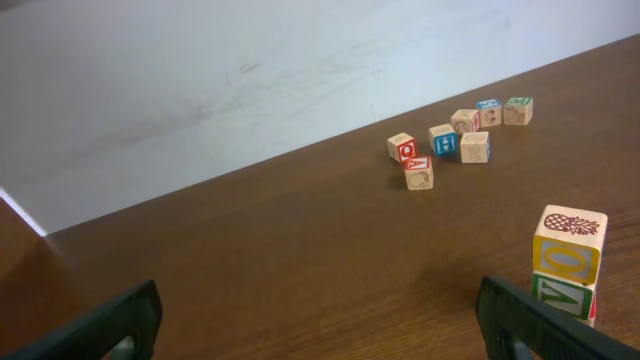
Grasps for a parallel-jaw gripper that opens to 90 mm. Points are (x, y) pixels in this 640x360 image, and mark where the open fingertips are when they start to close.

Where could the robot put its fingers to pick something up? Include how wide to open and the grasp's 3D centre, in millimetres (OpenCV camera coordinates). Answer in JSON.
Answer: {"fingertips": [[454, 154], [498, 154]], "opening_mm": 53, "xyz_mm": [203, -34, 423]}

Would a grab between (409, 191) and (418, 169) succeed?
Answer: Yes

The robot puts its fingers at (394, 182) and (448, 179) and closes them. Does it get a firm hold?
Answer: Yes

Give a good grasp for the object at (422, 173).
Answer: [[399, 182], [442, 177]]

